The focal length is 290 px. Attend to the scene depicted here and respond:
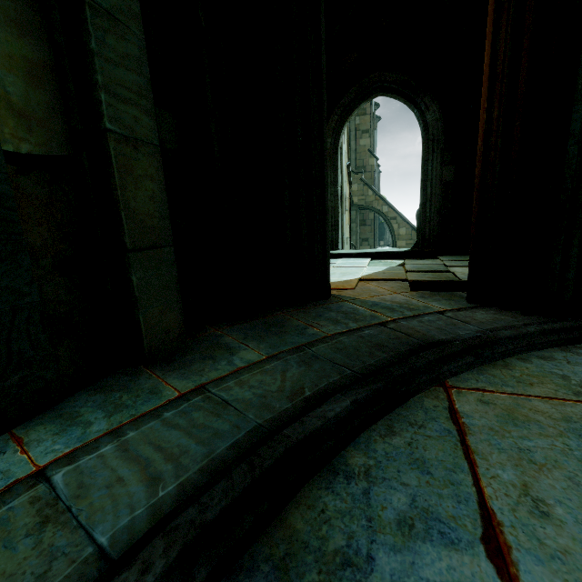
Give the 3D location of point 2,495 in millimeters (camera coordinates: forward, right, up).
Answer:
(1207, -1198, -847)

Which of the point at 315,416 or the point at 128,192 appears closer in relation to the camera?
the point at 315,416

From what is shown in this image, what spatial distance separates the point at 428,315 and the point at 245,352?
2.02 metres

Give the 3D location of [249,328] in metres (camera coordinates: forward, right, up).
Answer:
(3.04, -0.43, -0.39)

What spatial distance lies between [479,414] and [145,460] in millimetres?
1762

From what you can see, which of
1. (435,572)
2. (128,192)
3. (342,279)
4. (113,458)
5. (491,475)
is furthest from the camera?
(342,279)

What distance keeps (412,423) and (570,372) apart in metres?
1.34

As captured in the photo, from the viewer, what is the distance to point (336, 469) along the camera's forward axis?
1.32 m

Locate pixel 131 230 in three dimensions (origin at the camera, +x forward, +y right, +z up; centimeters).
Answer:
(214, -117, 44)

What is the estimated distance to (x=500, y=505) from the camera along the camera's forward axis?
3.66 ft

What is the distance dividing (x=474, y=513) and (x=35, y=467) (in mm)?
1885

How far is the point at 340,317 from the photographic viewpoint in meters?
3.23

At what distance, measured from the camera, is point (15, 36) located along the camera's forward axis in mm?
1614

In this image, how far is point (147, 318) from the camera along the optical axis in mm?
2299

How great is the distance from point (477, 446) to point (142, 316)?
7.50ft

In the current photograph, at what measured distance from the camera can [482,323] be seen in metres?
2.83

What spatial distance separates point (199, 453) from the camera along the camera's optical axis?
4.51ft

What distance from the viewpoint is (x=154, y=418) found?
64.9 inches

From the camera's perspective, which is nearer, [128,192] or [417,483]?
[417,483]

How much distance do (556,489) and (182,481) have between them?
1.52 m

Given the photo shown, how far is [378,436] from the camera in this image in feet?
4.93

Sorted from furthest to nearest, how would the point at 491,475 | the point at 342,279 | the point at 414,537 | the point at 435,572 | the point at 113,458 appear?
1. the point at 342,279
2. the point at 113,458
3. the point at 491,475
4. the point at 414,537
5. the point at 435,572

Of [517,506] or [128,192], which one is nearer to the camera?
[517,506]
